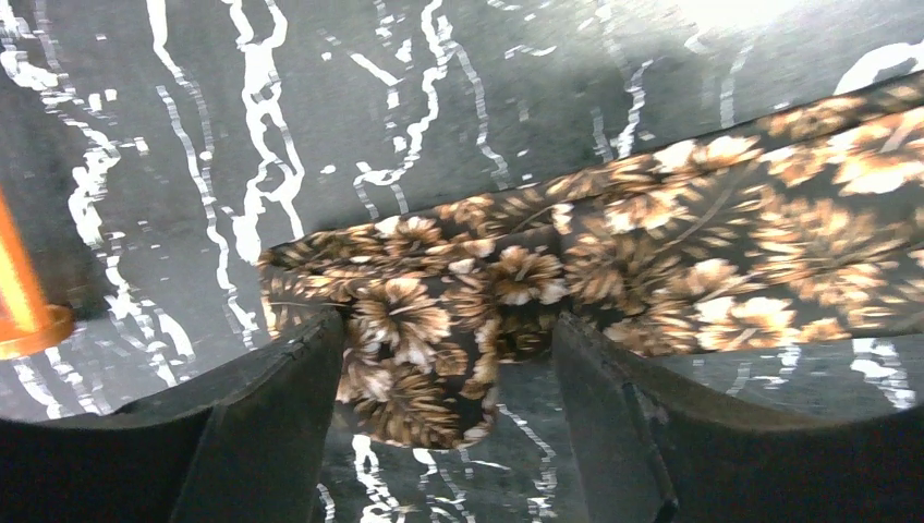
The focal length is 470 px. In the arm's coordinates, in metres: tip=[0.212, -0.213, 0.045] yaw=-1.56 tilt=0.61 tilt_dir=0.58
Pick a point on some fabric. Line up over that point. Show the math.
Fabric: pixel (732, 242)
Going straight down, the gripper lands at: (445, 321)
Error right in the image ≈ 0.077 m
Error up in the image ≈ 0.031 m
Image right, in the arm's axes = (cos(yaw), sin(yaw)) = (cos(-1.56), sin(-1.56)) = (0.011, -1.000)
Image up, in the arm's axes = (-sin(yaw), cos(yaw)) = (1.000, 0.011)
Move = error right × image right + error up × image up = 0.077 × (0.011, -1.000) + 0.031 × (1.000, 0.011) = (0.032, -0.077) m
Goal = tip + move = (0.212, -0.213) + (0.032, -0.077) = (0.244, -0.290) m
Distance to move = √(0.032² + (-0.077)²) = 0.083 m
Lined up before moving (within 0.02 m)? 0.083 ≥ 0.02, so no
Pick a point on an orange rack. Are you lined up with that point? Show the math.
Orange rack: pixel (36, 324)
Going straight down, the gripper lands at: (445, 321)
Error right in the image ≈ -0.241 m
Error up in the image ≈ -0.051 m
Image right, in the arm's axes = (cos(yaw), sin(yaw)) = (cos(-1.56), sin(-1.56)) = (0.011, -1.000)
Image up, in the arm's axes = (-sin(yaw), cos(yaw)) = (1.000, 0.011)
Move = error right × image right + error up × image up = -0.241 × (0.011, -1.000) + (-0.051) × (1.000, 0.011) = (-0.054, 0.240) m
Goal = tip + move = (0.212, -0.213) + (-0.054, 0.240) = (0.158, 0.027) m
Distance to move = √((-0.054)² + 0.240²) = 0.246 m
Lined up (within 0.02 m)? 0.246 ≥ 0.02, so no
